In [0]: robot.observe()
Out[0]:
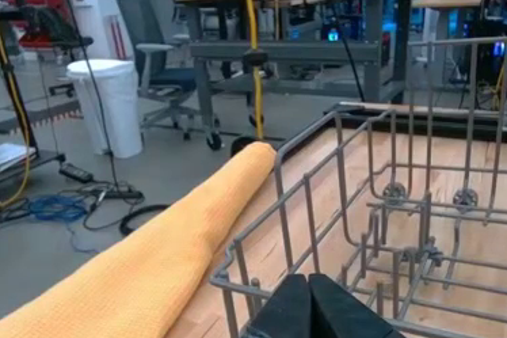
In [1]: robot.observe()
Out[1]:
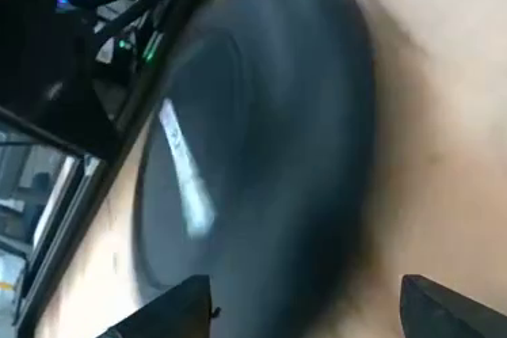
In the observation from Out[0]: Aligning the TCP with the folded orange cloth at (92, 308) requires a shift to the left.
